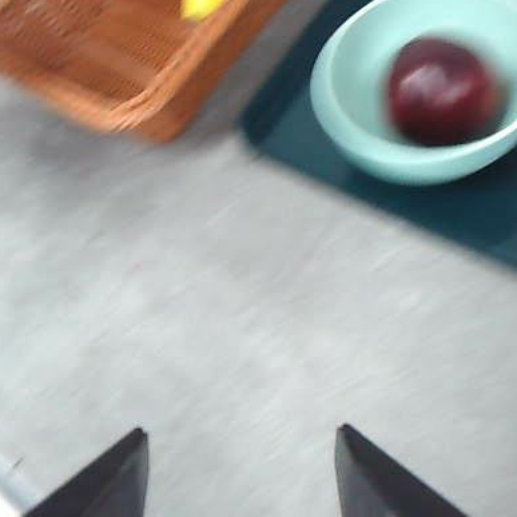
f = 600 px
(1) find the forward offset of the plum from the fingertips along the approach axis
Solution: About 22.7 cm.
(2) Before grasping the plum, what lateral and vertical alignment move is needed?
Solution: Right 10.5 cm and up 6.0 cm.
